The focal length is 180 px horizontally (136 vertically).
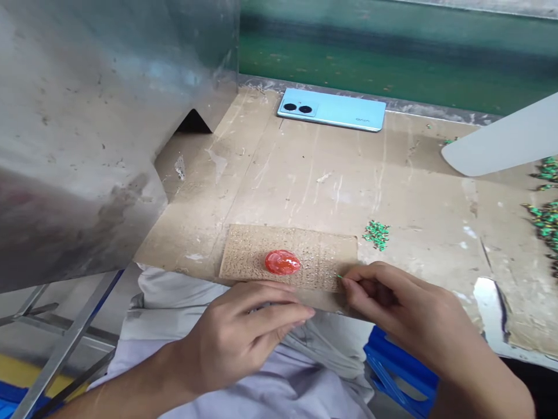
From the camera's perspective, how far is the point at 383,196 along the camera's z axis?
0.29 metres

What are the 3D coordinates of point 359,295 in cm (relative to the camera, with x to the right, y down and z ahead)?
(7.9, 11.6, 20.8)

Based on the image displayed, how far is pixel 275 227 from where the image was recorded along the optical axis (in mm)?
238

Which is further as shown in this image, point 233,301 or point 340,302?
point 340,302

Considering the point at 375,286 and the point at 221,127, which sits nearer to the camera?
the point at 375,286

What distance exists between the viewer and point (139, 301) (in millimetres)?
285

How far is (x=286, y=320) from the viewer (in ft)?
0.49

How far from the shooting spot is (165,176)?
23.1 cm

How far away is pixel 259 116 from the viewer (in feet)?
0.97

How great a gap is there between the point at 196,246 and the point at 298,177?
0.19 m

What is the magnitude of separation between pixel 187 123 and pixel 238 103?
0.10 m

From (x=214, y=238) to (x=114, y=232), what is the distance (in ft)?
0.36

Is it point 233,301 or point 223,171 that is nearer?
point 233,301

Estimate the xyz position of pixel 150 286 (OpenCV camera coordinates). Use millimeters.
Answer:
(-223, 179, 273)

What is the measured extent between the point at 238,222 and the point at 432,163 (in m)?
0.31

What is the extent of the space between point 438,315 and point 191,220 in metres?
0.26

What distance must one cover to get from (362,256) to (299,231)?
86 millimetres

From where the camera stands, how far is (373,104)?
334 millimetres

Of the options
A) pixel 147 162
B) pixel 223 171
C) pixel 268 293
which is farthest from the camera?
pixel 223 171

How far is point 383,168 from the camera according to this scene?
30.8 centimetres

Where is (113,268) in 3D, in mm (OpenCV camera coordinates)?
(-176, 84, 160)

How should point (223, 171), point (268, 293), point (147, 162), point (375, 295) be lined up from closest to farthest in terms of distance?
point (147, 162) → point (268, 293) → point (375, 295) → point (223, 171)

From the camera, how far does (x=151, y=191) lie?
170 mm
